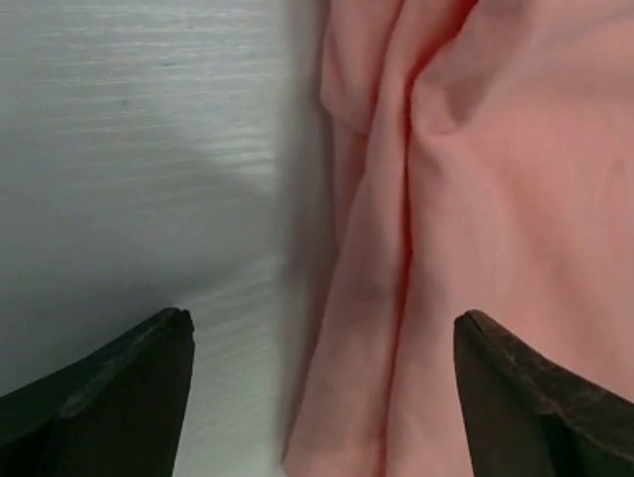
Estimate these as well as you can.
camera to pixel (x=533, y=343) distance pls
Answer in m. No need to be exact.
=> Roughly 0.20 meters.
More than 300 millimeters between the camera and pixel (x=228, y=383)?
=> No
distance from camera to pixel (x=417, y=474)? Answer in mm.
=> The depth is 183 millimeters.
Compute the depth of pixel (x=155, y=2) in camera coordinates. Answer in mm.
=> Approximately 122 millimeters.
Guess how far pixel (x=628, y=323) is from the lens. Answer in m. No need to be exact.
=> Somewhere near 0.22 meters.
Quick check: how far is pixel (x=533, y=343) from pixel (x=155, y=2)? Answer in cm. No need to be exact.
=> They're about 14 centimeters apart.
